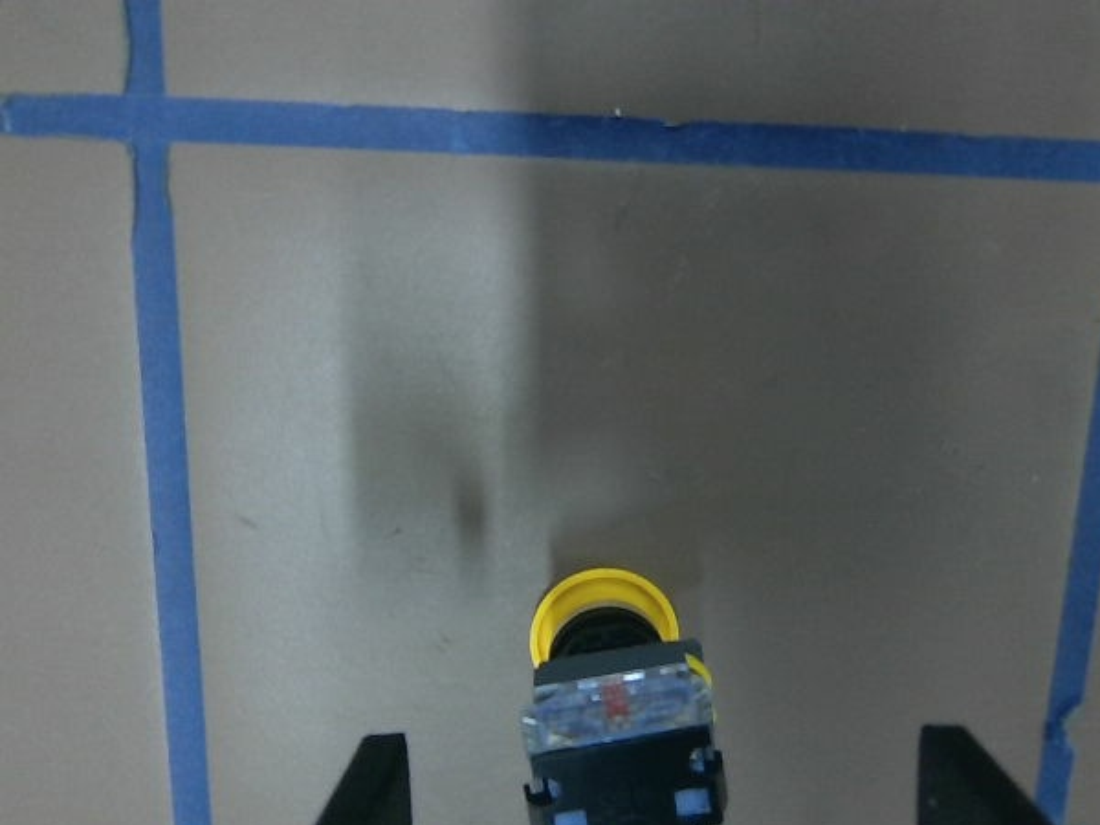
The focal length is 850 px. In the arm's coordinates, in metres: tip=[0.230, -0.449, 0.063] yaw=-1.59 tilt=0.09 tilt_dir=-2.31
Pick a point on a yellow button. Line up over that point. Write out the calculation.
Yellow button: pixel (615, 732)
Going straight down, the gripper lands at: (657, 748)
Offset right in the picture ≈ -0.008 m
Offset up in the picture ≈ 0.006 m
Picture right, in the arm's axes = (cos(yaw), sin(yaw)) = (cos(-1.59), sin(-1.59)) = (-0.019, -1.000)
Picture up, in the arm's axes = (-sin(yaw), cos(yaw)) = (1.000, -0.019)
Move = offset right × picture right + offset up × picture up = -0.008 × (-0.019, -1.000) + 0.006 × (1.000, -0.019) = (0.006, 0.008) m
Target = tip + move = (0.230, -0.449) + (0.006, 0.008) = (0.236, -0.441) m
Length of the move = √(0.006² + 0.008²) = 0.010 m
Lined up to begin with (within 0.02 m)? 0.010 < 0.02, so yes
